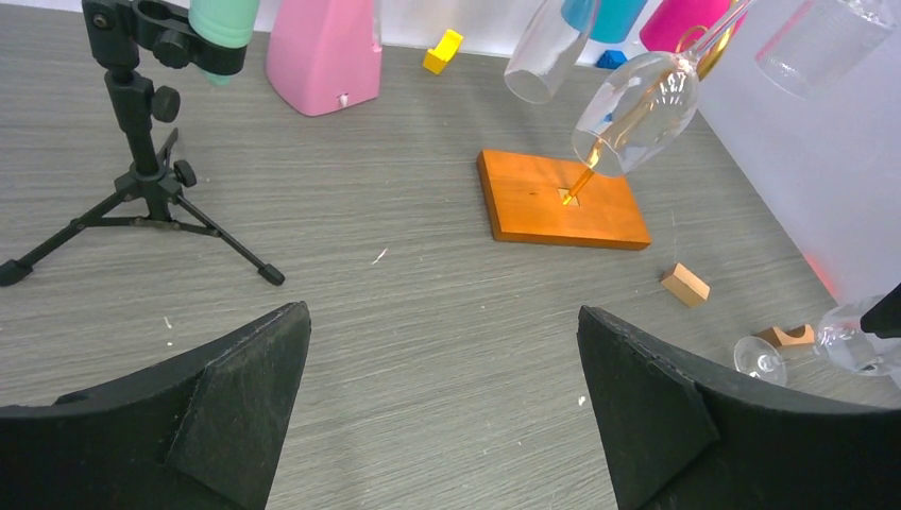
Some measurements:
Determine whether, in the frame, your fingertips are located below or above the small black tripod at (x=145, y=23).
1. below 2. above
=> 1.
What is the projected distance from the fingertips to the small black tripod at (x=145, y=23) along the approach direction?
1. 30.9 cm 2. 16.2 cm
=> 2.
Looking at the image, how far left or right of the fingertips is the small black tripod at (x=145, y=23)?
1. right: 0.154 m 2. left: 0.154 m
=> 2.
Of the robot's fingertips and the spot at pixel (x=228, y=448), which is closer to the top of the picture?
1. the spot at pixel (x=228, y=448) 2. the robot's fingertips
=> 2.
